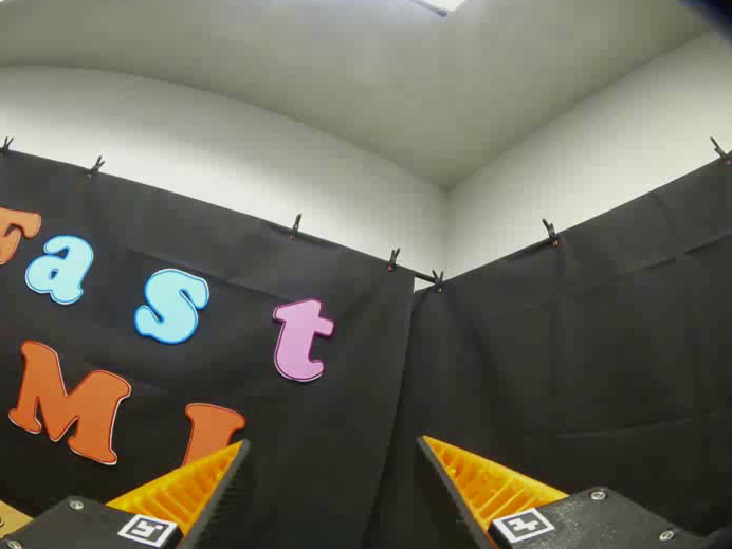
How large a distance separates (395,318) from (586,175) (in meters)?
1.29

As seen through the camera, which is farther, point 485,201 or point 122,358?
point 485,201

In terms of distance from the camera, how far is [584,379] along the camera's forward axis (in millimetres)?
581

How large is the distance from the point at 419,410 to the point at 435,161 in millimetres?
2097

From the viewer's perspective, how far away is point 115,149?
1532 mm

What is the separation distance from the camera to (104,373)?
628mm

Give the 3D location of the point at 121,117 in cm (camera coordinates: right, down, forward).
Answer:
(-155.7, -121.9, 155.2)

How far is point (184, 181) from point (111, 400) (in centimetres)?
159.3

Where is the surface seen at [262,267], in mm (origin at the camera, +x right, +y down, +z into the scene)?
(-313, -28, 998)

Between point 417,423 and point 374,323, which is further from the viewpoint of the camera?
point 374,323

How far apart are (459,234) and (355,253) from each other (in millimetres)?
1144

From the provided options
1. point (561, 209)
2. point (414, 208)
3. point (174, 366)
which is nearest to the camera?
point (174, 366)

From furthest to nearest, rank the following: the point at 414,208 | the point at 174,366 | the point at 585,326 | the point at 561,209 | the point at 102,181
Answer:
the point at 414,208, the point at 561,209, the point at 102,181, the point at 174,366, the point at 585,326

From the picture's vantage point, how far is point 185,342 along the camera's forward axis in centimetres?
77.8

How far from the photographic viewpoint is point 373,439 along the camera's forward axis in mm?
851

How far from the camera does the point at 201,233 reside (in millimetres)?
967

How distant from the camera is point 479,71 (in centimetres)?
157.1

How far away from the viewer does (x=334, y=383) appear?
0.91 m

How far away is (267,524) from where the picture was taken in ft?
2.12

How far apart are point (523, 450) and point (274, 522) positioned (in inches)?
26.90

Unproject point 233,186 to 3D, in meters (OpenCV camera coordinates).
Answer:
(-0.803, -0.627, 1.908)

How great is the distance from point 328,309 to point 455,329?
40.2 centimetres

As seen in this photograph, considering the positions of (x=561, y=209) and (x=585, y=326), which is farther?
(x=561, y=209)
